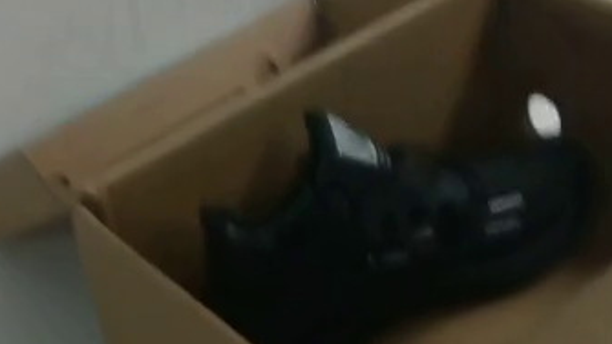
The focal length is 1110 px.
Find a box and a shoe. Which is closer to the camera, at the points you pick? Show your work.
Box: at (432, 44), depth ≈ 67.3 cm
Shoe: at (395, 233), depth ≈ 59.4 cm
Comparison: 59.4 < 67.3
Closer: shoe
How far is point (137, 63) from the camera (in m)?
0.81
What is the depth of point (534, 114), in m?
0.73
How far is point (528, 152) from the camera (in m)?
0.65
